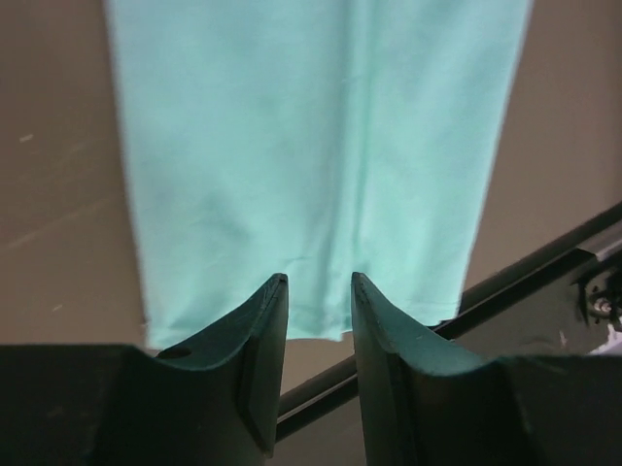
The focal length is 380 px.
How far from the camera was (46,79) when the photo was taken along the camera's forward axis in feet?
0.56

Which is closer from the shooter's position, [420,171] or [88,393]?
[88,393]

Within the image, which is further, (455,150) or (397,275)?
(397,275)

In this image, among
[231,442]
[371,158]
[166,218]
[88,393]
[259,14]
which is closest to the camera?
[88,393]

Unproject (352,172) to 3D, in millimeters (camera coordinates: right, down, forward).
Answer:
(22, -37, 230)

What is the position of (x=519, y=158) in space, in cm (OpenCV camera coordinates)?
(14.4, -5.3, 26.7)

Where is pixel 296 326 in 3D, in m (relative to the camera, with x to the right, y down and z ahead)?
(-0.013, 0.065, 0.266)

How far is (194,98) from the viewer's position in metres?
0.19

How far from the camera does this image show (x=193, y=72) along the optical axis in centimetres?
18.3

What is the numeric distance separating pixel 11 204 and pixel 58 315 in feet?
0.22

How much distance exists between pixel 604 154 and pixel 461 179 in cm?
13.1

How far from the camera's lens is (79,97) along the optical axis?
0.576ft

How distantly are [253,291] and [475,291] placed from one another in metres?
0.18

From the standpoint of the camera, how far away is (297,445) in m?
0.31

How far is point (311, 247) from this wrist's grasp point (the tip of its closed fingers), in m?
0.10

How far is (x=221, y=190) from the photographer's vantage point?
8.35 inches

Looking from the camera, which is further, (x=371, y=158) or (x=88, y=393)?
(x=371, y=158)

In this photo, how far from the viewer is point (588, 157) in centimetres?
28.7

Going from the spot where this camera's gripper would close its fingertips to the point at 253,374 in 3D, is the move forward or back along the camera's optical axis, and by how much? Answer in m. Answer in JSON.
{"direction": "back", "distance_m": 0.078}

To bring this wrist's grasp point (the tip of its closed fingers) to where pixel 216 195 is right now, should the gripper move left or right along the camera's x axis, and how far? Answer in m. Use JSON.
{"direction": "left", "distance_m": 0.057}

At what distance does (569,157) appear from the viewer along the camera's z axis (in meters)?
0.28

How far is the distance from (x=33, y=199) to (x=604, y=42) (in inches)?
14.00

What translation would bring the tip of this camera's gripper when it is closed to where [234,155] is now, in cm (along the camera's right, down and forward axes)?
(-4.5, -6.1, 5.7)

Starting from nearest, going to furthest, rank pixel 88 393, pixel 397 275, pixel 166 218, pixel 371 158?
pixel 88 393, pixel 166 218, pixel 371 158, pixel 397 275

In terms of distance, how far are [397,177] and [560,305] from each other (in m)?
0.22

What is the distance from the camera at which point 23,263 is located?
7.74 inches

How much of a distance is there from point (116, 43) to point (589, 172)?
1.084 feet
